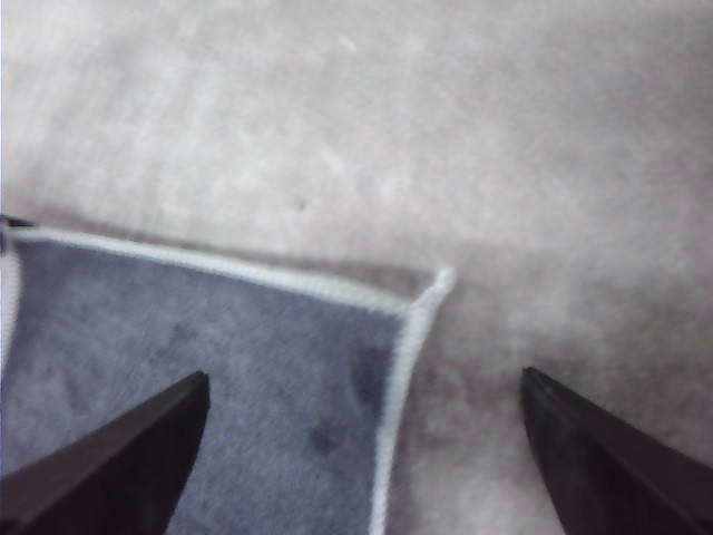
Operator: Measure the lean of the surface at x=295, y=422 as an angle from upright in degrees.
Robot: Approx. 89°
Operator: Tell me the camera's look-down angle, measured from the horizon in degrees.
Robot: Approx. 53°
